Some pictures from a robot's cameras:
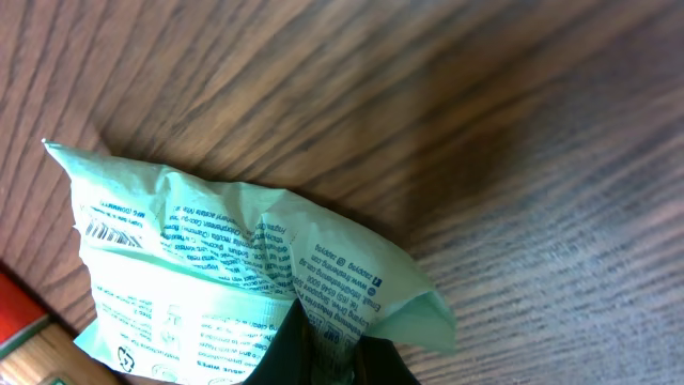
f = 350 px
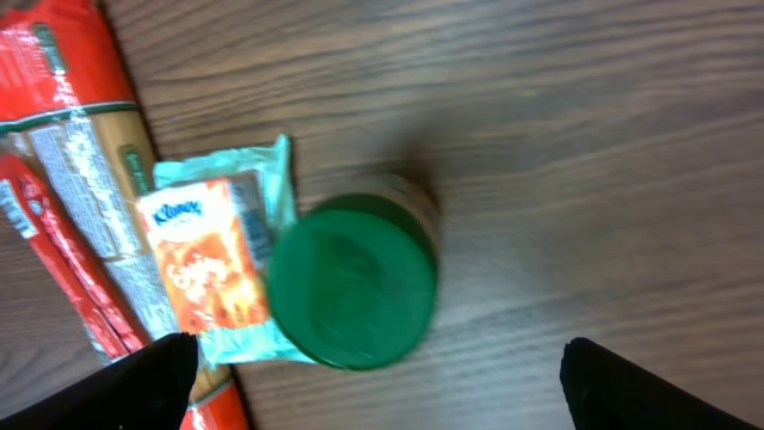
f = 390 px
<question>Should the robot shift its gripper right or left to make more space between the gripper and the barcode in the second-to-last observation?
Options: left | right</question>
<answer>right</answer>
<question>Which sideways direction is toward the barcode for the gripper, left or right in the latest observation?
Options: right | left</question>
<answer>left</answer>
